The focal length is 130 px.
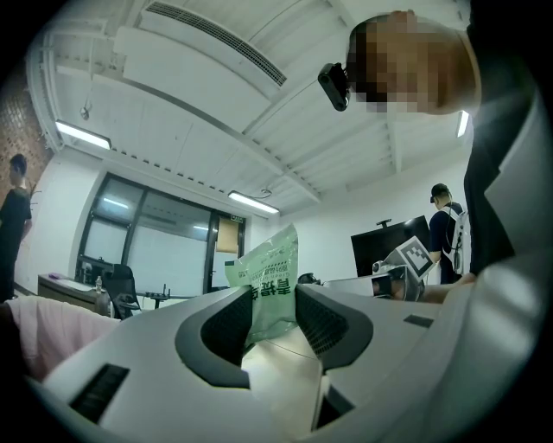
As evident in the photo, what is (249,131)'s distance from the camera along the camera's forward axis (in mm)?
1610

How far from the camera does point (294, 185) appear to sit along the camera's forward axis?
2661 millimetres

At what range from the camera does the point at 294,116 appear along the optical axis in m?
1.432

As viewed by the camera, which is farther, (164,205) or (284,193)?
(284,193)

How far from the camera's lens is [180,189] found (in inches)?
92.61

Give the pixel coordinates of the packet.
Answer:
[270, 272]

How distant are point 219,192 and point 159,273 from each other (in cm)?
217.4

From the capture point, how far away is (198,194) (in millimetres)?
2589

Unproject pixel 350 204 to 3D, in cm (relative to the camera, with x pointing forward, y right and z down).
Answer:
(293.5, 181.8, -38.6)

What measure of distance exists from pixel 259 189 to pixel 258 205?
0.426m

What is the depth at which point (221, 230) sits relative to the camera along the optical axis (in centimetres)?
318.9

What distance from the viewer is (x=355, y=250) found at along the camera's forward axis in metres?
2.306

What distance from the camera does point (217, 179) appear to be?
2.533m

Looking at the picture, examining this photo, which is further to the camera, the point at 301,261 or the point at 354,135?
the point at 301,261

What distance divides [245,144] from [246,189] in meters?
1.336

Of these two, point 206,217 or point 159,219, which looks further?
point 206,217

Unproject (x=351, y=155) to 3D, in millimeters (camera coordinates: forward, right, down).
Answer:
(2173, 1454, -1262)

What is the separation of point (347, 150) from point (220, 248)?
3.482m
